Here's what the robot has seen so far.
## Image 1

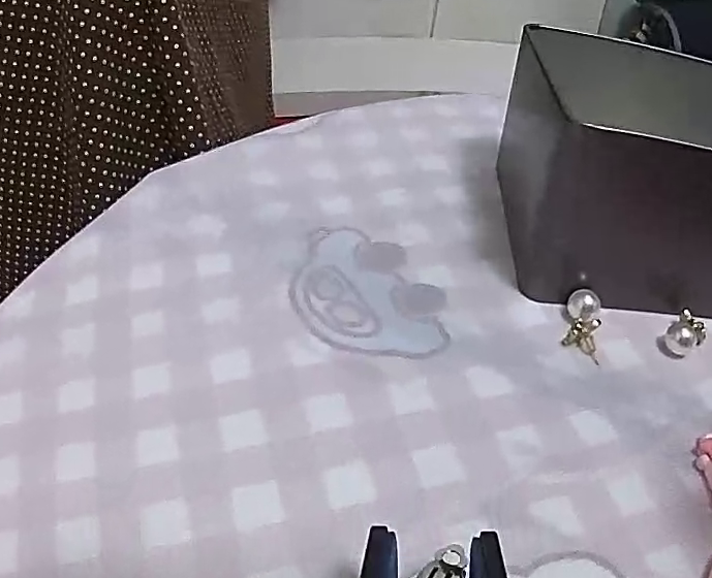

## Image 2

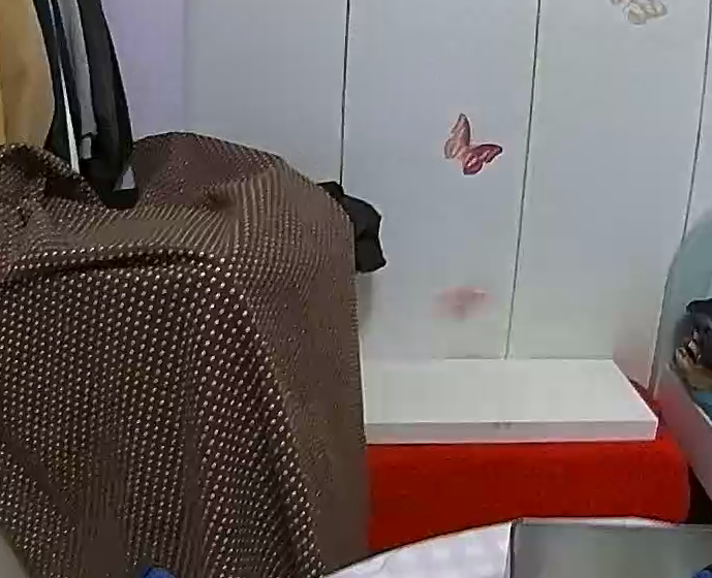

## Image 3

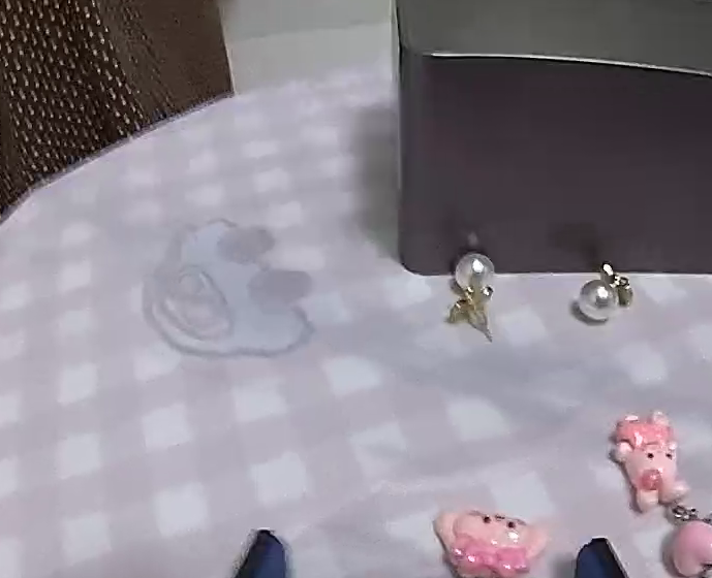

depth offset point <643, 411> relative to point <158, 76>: -493mm.
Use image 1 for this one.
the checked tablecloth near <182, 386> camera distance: 178mm.
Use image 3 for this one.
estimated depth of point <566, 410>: 145mm.
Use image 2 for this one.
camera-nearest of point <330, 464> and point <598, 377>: Point <330, 464>.
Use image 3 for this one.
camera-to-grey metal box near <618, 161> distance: 155mm.
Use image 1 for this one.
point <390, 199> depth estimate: 250mm.
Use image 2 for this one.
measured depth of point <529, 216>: 1359mm.
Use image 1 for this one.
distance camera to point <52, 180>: 568mm.
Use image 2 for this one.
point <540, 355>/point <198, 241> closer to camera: Point <198, 241>.
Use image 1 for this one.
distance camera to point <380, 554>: 106mm.
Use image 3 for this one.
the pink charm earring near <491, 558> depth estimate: 116mm.
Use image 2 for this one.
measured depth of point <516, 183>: 1338mm.
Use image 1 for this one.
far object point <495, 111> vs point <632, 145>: Point <495, 111>.
